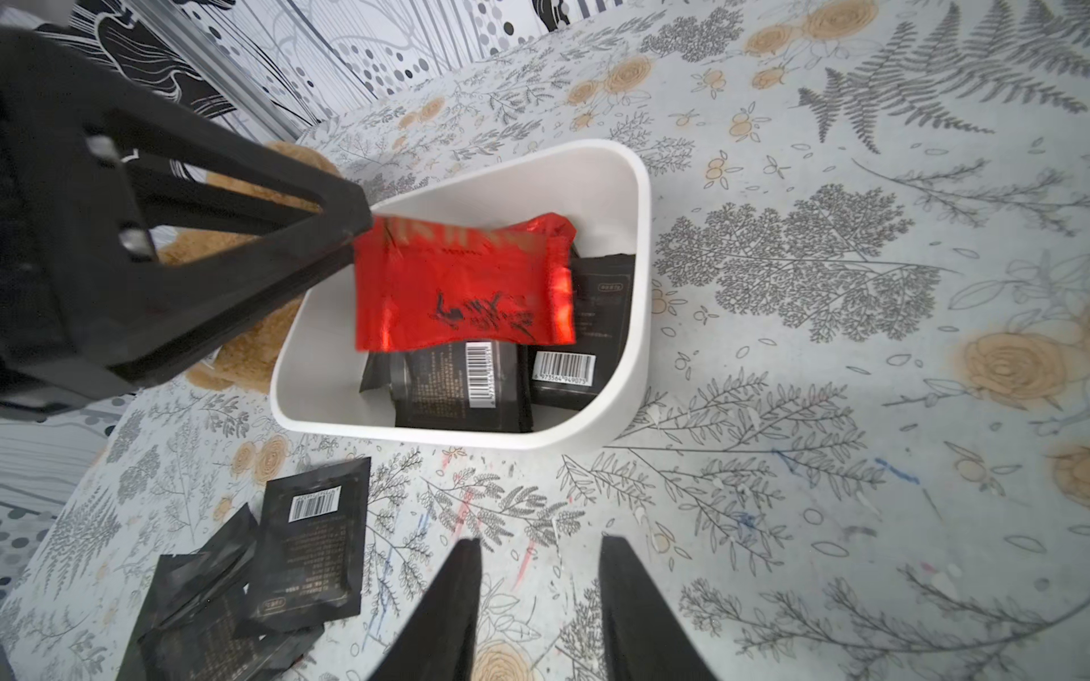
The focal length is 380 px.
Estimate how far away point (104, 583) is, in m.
0.35
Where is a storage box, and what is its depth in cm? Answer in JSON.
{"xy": [585, 180], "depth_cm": 22.7}
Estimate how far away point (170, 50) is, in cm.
55.5
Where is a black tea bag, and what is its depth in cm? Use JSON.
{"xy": [308, 559], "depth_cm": 24.4}
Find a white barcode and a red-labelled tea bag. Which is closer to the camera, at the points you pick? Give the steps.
White barcode: at (562, 367), depth: about 20.4 cm
Red-labelled tea bag: at (448, 282), depth: about 17.5 cm
Compare the depths: 17.5 < 20.4
Closer to the camera: red-labelled tea bag
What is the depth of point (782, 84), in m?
0.25
